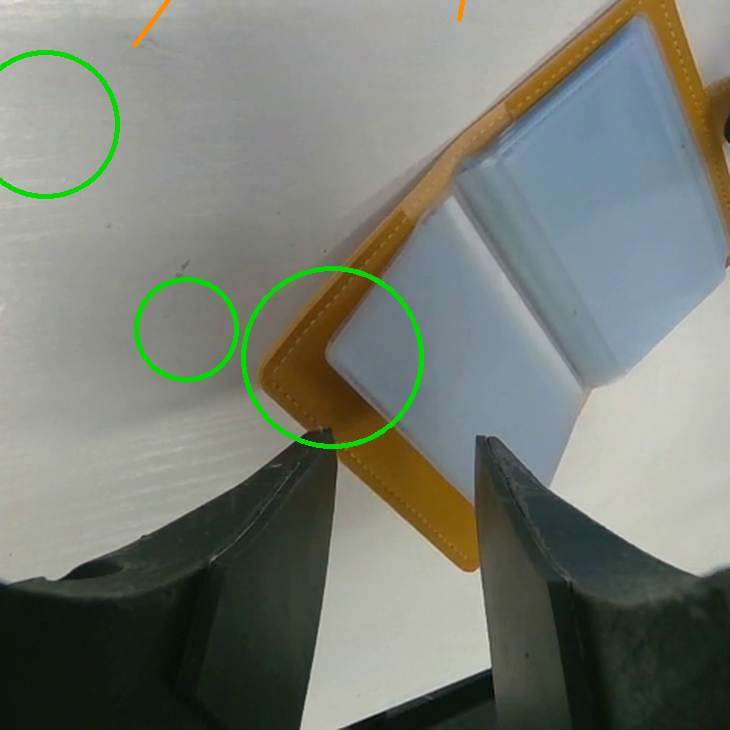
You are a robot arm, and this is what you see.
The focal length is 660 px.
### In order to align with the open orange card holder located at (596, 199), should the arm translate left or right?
Right.

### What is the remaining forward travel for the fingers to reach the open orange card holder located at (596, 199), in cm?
Approx. 8.0 centimetres.

